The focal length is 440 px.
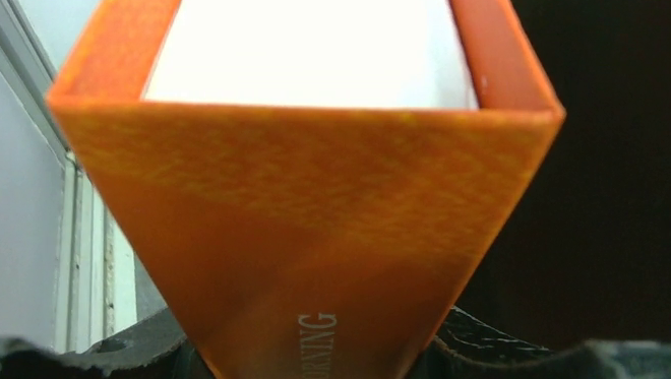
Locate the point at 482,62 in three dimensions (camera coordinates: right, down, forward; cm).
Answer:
(2.0, -1.7, 6.1)

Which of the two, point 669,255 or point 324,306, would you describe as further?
point 669,255

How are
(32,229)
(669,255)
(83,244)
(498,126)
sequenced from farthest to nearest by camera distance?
(83,244), (32,229), (669,255), (498,126)

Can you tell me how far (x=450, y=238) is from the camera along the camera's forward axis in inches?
2.26

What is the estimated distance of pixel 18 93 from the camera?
0.384m

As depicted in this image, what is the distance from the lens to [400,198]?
0.052m

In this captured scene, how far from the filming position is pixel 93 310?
0.357 meters

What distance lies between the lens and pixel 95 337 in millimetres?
341

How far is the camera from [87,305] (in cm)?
36.2

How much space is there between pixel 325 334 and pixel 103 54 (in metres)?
0.057

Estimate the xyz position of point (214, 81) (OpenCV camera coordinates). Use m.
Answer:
(-0.017, -0.015, 0.062)

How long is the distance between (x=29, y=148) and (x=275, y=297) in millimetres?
421

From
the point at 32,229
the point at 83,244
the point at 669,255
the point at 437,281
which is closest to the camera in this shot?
the point at 437,281

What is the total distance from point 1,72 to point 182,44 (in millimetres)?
401

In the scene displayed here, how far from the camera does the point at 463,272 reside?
64 millimetres

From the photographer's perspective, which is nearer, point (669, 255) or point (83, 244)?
point (669, 255)

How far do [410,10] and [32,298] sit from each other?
386 mm

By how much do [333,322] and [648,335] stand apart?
23.6 cm

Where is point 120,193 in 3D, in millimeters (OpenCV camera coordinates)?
(-25, 0, 51)

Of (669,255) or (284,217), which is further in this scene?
(669,255)

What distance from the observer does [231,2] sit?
7.1cm

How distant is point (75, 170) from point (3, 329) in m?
0.207

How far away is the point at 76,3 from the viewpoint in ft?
1.217
